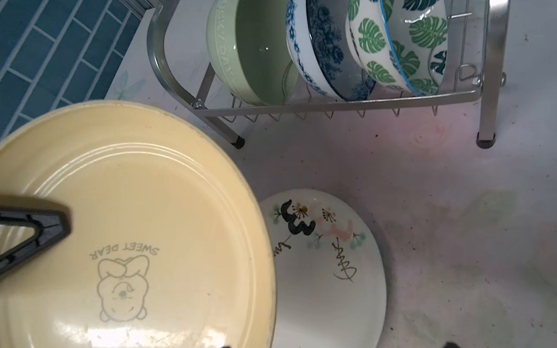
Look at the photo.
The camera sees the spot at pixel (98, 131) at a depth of 0.19 m.
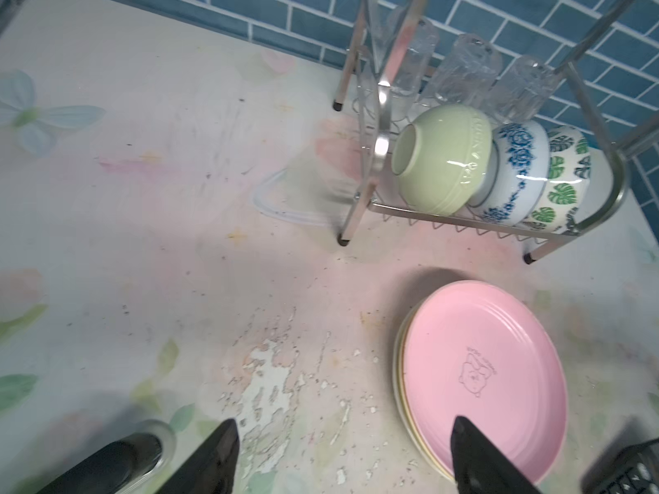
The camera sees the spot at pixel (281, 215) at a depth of 0.36 m.
